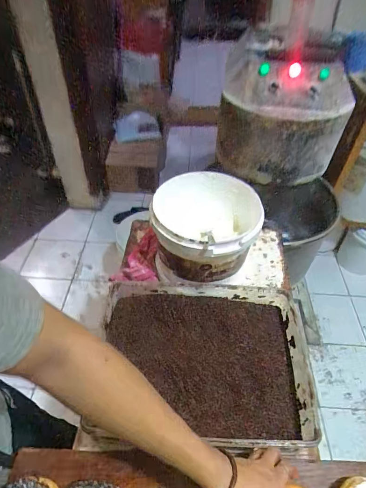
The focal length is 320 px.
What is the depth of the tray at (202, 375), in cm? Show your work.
Edge pixels: (107, 341), (304, 341)
True size ≈ 34.9 cm
Size in the image = 304 - 107 = 197 px
Depth = focal length · true size / size in the image = 320 · 34.9 / 197 = 56.7 cm
